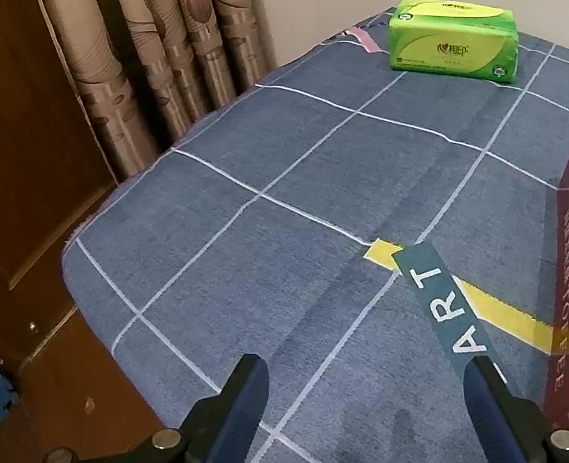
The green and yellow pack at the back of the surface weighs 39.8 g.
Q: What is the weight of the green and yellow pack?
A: The green and yellow pack weighs 39.8 g.
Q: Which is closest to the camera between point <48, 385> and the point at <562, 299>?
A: The point at <562, 299>.
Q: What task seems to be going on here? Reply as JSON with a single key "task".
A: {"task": "a gripper is reaching over a blue cloth-covered surface, possibly to pick up an item"}
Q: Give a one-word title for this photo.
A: Tabletop
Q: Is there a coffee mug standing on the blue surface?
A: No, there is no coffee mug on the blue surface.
